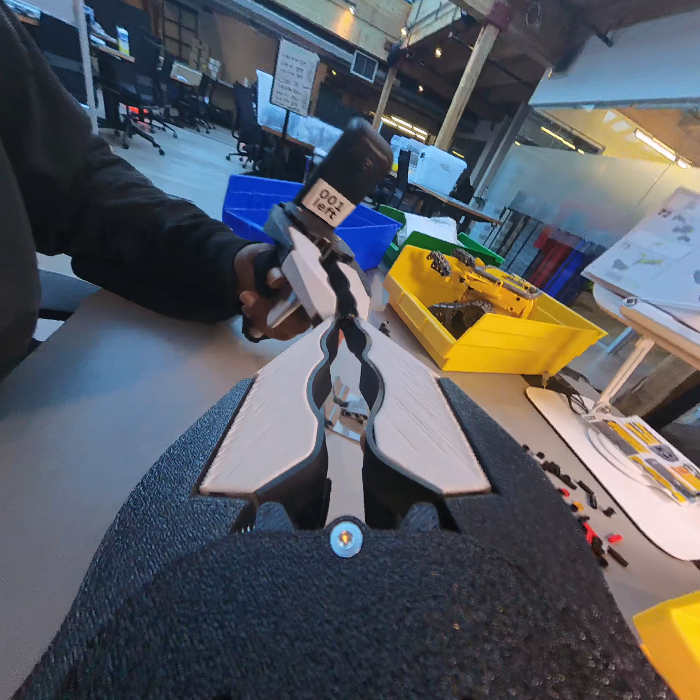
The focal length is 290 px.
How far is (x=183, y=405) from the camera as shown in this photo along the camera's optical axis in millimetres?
231

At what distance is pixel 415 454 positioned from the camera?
7.1 cm

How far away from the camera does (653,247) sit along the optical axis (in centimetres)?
36.2

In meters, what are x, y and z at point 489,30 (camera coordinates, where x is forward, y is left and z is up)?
(4.043, -1.920, 4.405)

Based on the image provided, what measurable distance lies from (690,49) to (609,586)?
5.624 meters

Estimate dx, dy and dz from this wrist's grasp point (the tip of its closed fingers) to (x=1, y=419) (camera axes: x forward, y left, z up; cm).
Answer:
(2.9, 21.6, -5.8)

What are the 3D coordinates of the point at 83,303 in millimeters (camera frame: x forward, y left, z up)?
(282, 256, 44)

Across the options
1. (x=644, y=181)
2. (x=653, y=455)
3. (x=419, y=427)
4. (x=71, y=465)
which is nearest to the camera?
(x=419, y=427)

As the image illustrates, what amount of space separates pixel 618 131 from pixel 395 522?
19.104 ft

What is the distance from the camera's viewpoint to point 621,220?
141.98 inches

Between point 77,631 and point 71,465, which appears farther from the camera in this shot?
point 71,465

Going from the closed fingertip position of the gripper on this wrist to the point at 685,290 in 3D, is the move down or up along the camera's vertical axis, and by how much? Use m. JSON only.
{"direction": "up", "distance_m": 0.050}

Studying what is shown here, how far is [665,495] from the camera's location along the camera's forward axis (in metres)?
0.343

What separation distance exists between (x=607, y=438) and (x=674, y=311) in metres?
0.173

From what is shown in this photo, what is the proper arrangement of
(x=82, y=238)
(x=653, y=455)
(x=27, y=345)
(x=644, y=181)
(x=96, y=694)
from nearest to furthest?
(x=96, y=694) < (x=27, y=345) < (x=82, y=238) < (x=653, y=455) < (x=644, y=181)

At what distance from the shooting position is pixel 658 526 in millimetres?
298

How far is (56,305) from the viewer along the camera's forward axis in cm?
28.6

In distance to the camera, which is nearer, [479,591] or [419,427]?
[479,591]

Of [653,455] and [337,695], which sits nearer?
[337,695]

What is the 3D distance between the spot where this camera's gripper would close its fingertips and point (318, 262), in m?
0.067

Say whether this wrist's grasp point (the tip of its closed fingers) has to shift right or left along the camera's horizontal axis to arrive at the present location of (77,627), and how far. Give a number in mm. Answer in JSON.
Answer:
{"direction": "left", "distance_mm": 41}

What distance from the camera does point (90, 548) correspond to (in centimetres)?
14.9

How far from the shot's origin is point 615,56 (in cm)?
382.3

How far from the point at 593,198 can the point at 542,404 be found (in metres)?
5.105

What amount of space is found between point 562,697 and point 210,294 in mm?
362

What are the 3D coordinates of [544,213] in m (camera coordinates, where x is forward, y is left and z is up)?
(4.629, -3.071, 2.152)

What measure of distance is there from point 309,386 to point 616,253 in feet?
1.623
